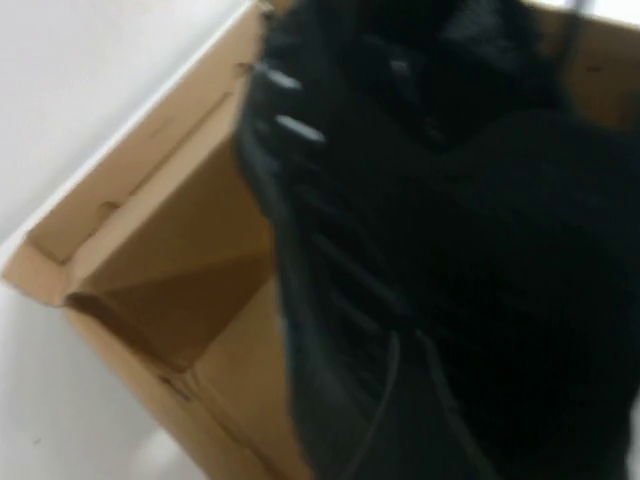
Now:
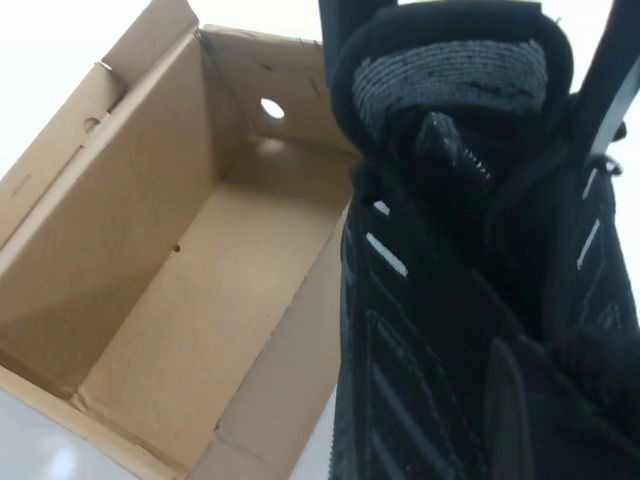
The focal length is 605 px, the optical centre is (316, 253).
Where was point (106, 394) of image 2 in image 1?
[221, 377]
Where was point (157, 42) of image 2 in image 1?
out of view
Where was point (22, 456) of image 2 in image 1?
[126, 423]
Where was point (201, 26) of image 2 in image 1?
out of view
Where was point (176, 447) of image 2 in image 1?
[289, 460]
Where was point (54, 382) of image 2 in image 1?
[170, 354]
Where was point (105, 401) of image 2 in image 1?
[219, 385]
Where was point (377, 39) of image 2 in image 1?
out of view
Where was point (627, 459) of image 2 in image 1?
on the gripper
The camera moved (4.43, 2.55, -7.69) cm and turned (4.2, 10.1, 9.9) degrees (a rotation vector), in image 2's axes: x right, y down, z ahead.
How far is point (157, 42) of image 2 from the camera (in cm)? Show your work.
In image 1: out of view, so can't triangulate
Estimated depth ~ 58.3 cm
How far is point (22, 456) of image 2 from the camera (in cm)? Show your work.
In image 1: (126, 423)
Lens distortion: small
With the camera's turn undone = (126, 423) rotated by (-4.2, -10.1, -9.9) degrees = (35, 529)
Shift in y = 529 - 456 = 73 px
Pixels from centre = 529 - 253 = 276 px
Depth = (focal length * move down - pixels from centre * move ahead) / shift = (605 * 2.55 - 276 * (-7.69)) / 73 = (1542.75 - (-2122.44)) / 73 = 3665.19 / 73 = 50.2 cm
